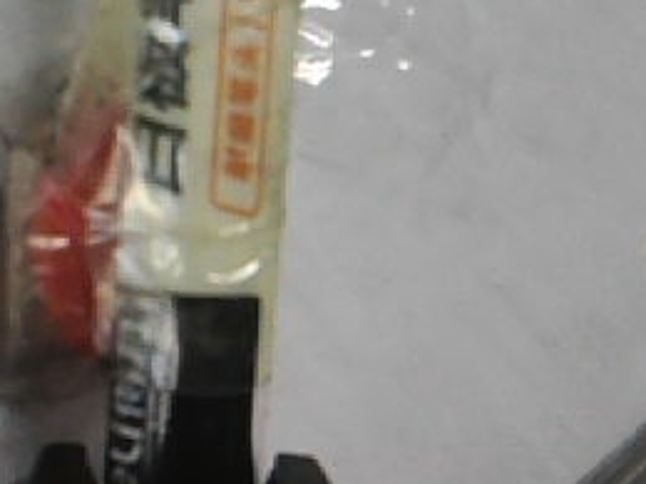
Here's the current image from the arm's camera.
(1) I'm wondering how far point [530, 162] is from point [209, 428]. [inches]
Solution: About 3.8in.
(2) I'm wondering how far point [147, 78] is from point [63, 338]. [inches]
Solution: About 1.5in.
(3) I'm wondering how far point [450, 410] is from point [642, 450]. [inches]
Solution: About 1.6in.
